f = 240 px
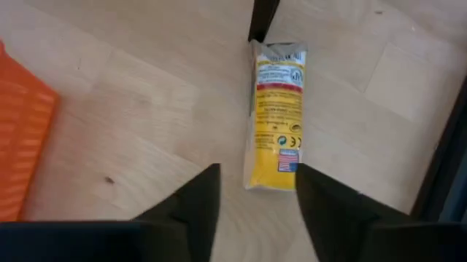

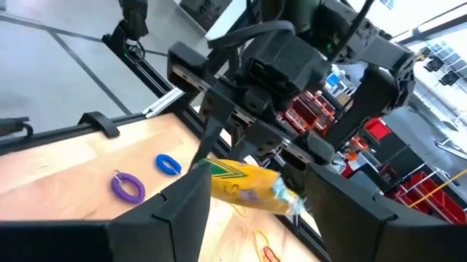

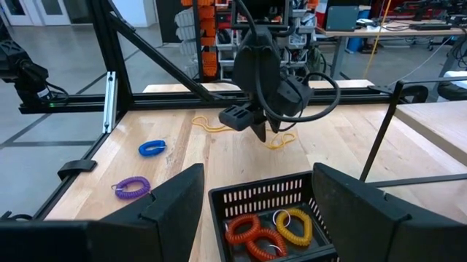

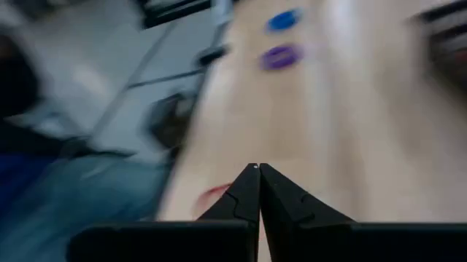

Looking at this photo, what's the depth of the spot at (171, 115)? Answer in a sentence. The camera sees the spot at (171, 115) at a depth of 274 mm.
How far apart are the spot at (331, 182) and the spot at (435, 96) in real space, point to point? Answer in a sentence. Measured in 3D, the distance from the spot at (331, 182) to the spot at (435, 96) is 134 mm.
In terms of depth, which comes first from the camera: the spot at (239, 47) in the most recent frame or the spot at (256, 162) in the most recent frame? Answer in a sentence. Of the spot at (239, 47) in the most recent frame and the spot at (256, 162) in the most recent frame, nearest the camera position is the spot at (256, 162) in the most recent frame.
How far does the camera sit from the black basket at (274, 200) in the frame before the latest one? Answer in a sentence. The range from the camera to the black basket at (274, 200) in the frame before the latest one is 338 mm.
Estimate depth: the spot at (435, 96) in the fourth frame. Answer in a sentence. The camera is separated from the spot at (435, 96) in the fourth frame by 220 mm.
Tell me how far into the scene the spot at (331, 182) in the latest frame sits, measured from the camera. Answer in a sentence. Measured from the camera, the spot at (331, 182) in the latest frame is 200 mm away.
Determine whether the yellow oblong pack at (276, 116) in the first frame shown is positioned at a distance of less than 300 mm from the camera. Yes
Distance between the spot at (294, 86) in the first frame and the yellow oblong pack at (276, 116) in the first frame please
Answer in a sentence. In the real scene, the spot at (294, 86) in the first frame and the yellow oblong pack at (276, 116) in the first frame are separated by 22 mm, point to point.
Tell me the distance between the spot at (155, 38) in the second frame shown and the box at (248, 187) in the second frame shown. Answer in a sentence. distance from the spot at (155, 38) in the second frame shown to the box at (248, 187) in the second frame shown is roughly 3870 mm
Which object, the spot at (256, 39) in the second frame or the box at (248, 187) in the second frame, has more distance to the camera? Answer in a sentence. Comparing the box at (248, 187) in the second frame and the spot at (256, 39) in the second frame, the more distant object is the spot at (256, 39) in the second frame.
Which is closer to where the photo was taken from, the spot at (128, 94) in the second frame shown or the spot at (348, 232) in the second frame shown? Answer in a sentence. Between the spot at (128, 94) in the second frame shown and the spot at (348, 232) in the second frame shown, the one that comes first in depth is the spot at (348, 232) in the second frame shown.
